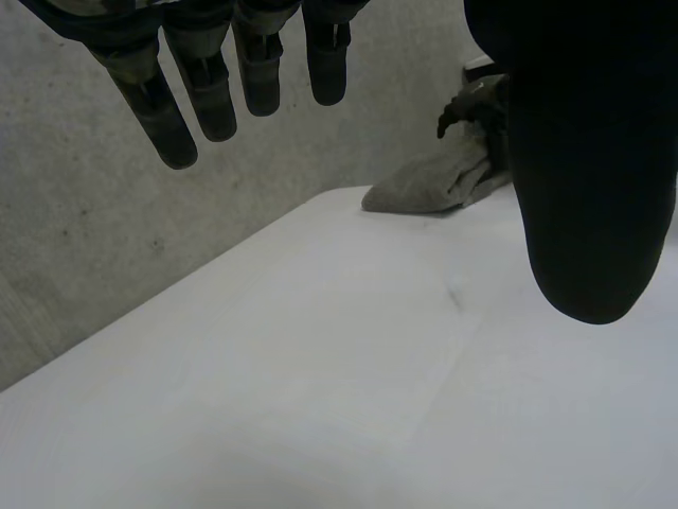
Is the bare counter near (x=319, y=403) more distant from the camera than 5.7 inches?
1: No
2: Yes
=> 2
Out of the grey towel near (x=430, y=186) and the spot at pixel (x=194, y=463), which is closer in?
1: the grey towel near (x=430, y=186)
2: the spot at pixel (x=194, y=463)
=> 2
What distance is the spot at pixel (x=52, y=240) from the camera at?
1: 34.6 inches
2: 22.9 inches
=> 2
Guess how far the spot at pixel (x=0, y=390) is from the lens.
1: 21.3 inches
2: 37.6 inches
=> 1
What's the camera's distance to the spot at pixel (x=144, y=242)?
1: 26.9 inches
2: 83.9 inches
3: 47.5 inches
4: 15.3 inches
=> 1
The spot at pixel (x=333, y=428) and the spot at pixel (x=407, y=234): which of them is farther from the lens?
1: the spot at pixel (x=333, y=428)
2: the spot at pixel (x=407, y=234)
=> 2
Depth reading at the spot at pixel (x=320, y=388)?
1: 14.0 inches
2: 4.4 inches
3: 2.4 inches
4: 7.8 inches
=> 1
